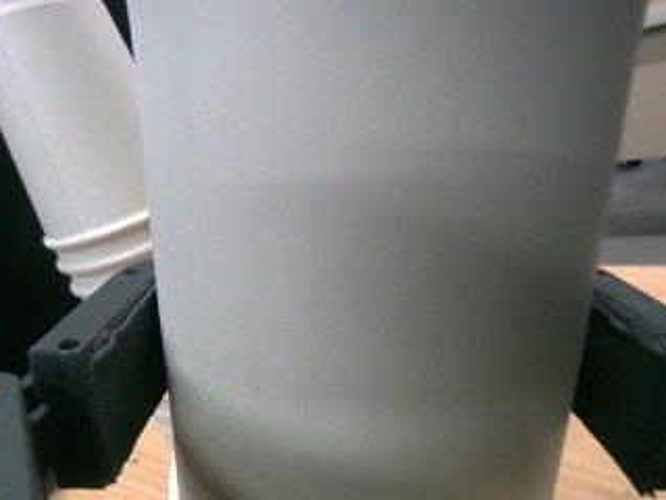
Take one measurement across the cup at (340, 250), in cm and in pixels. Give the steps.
Physical size ~ 6.3 cm
Edges: (155, 250), (598, 250)
Apparent size = 598 - 155 = 443 px
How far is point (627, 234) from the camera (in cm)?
154.7
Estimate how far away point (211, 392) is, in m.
0.066
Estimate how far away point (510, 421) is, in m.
0.063
